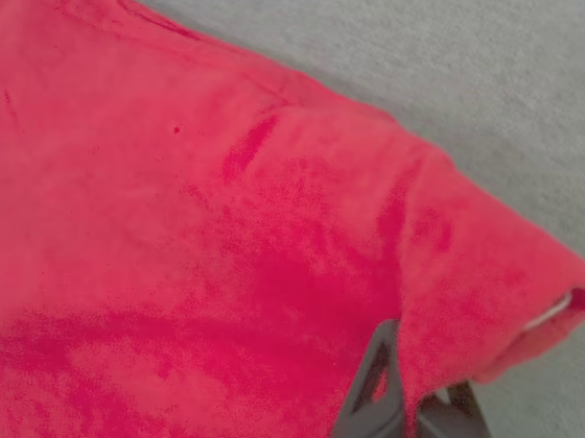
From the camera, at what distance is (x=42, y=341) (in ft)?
0.66

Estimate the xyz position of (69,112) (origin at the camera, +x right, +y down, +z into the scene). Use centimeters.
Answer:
(-8.7, -4.2, 22.9)

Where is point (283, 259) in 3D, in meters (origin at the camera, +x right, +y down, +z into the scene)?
(-0.003, 0.014, 0.184)

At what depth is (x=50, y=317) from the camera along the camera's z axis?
19.7cm

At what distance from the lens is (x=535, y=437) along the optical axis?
157 mm

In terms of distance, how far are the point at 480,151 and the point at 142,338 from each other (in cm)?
14.0

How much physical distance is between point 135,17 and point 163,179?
7.7 centimetres

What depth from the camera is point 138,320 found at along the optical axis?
0.624 feet

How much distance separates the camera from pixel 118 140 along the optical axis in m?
0.22

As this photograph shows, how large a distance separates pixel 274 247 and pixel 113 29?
12.3cm

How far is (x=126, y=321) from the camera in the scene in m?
0.19

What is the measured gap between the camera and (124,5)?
24.2cm

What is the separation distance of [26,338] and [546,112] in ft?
0.69

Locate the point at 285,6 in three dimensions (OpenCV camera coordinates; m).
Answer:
(-0.002, -0.092, 0.232)

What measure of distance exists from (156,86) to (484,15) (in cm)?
13.8

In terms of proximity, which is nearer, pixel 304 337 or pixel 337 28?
pixel 304 337

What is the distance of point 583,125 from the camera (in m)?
0.19

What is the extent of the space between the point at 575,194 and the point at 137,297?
0.16 meters

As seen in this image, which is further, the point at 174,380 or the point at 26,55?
the point at 26,55

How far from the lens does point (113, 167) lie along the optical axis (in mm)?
215
